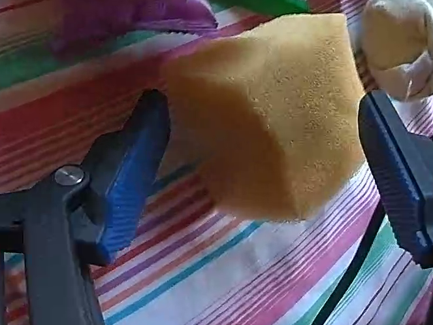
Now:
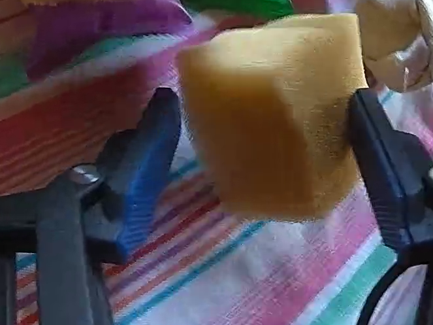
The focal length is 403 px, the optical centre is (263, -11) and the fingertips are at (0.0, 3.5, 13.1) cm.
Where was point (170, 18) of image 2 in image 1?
[196, 15]
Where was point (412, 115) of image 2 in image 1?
[409, 123]
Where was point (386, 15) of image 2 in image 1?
[396, 28]
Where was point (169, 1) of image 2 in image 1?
out of view
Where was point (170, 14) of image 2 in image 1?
[196, 12]
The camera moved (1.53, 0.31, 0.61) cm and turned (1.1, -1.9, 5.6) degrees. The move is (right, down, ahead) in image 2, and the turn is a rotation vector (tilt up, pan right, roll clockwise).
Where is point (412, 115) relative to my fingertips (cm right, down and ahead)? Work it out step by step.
In image 1: (409, 123)
Lens distortion: too large to triangulate
Depth ≈ 18.6 cm
Right of the camera ≈ 7.5 cm
Down from the camera ≈ 6.3 cm
From the fingertips = (right, down, depth) − fingertips = (7.5, 6.3, 18.6) − (0.0, 3.5, 13.1) = (7.5, 2.8, 5.5) cm
Would closing now pinch that exact spot? no
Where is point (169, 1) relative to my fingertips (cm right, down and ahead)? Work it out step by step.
In image 1: out of view, so can't triangulate
Depth ≈ 12.8 cm
Right of the camera = (x − centre x) × depth ÷ focal length = (169 − 263) × 12.8 ÷ 403 = -3.0 cm
Down from the camera = (y − centre y) × depth ÷ focal length = (1 − (-11)) × 12.8 ÷ 403 = 0.4 cm
From the fingertips = (right, down, depth) − fingertips = (-3.0, 0.4, 12.8) − (0.0, 3.5, 13.1) = (-3.0, -3.1, -0.3) cm
Would closing now pinch that exact spot? no
